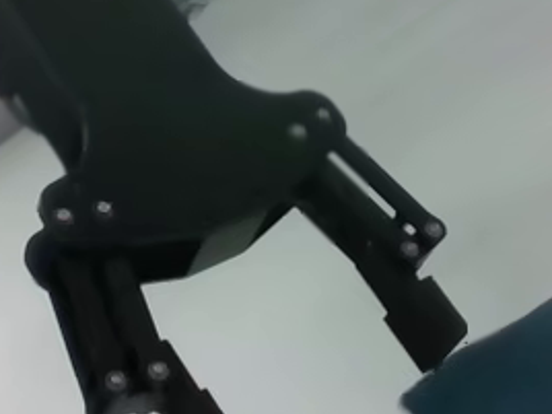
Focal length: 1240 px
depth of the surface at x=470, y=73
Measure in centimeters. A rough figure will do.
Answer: 60 centimeters
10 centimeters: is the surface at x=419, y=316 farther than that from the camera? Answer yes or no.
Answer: yes
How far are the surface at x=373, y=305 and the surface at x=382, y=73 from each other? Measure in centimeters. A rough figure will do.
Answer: 17 centimeters
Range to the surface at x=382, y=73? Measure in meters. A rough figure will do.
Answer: 0.64 meters
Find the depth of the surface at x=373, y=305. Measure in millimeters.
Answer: 507 millimeters
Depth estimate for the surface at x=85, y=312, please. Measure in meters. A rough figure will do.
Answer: 0.28 meters
